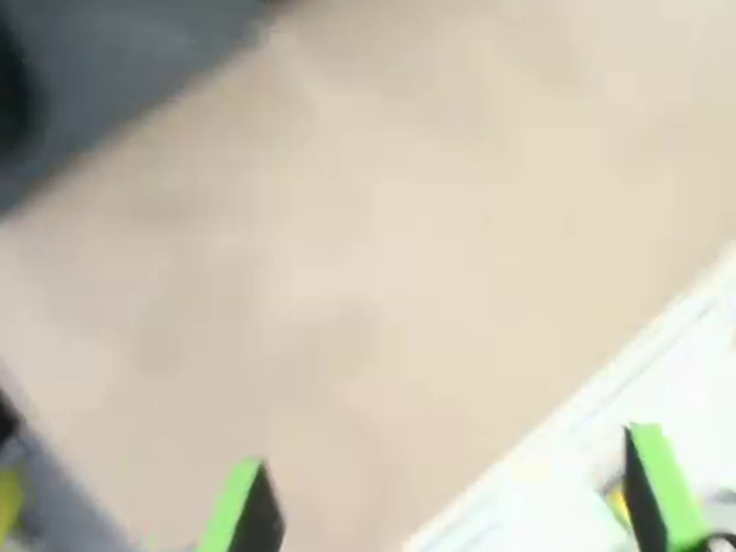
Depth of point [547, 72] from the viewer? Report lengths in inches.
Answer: 17.2 in, roughly.
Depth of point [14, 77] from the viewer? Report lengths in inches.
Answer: 12.1 in, roughly.
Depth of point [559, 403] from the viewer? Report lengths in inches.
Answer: 18.1 in, roughly.
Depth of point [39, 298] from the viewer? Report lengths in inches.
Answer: 15.3 in, roughly.
